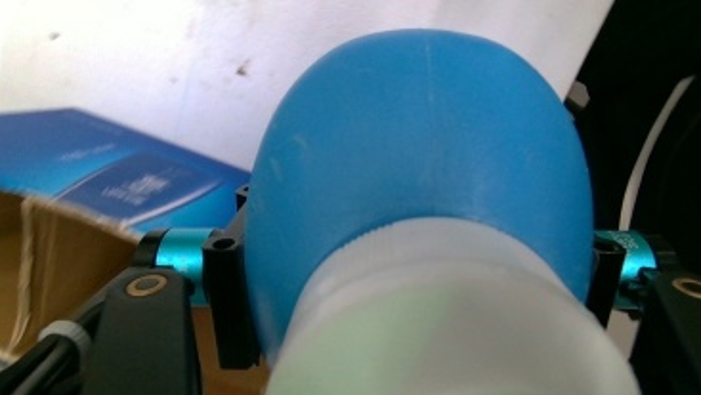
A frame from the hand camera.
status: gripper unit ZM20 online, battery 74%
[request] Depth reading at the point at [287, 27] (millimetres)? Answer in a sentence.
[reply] Measured from the camera, the point at [287, 27] is 332 mm away.
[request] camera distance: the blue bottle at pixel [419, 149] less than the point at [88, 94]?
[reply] Yes.
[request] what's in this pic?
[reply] A close-up of a blue plastic bottle-like object with a translucent whitish top between black gripper jaws, with a cardboard box and a blue printed surface at left and a white surface behind.
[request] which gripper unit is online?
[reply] The gripper unit online is ZM20.
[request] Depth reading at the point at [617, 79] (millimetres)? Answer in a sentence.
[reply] The range from the camera to the point at [617, 79] is 456 mm.
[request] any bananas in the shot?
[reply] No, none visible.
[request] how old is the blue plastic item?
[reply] Can't tell from the photo.
